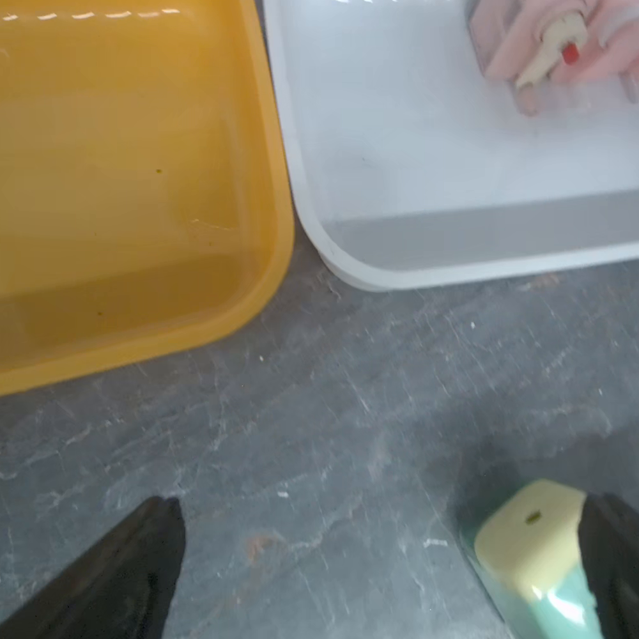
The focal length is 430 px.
> Is the arm lined up on the green sharpener @ x=521, y=547, give or take 0.05 m?
no
> What left-right and up-down translation of the end effector aligns it with the yellow tub @ x=2, y=149, leaving depth alone?
Roughly 0.224 m left and 0.033 m up.
> Would the hand remain short of the yellow tub @ x=2, y=149 following a 0.3 m forward move along its axis?
no
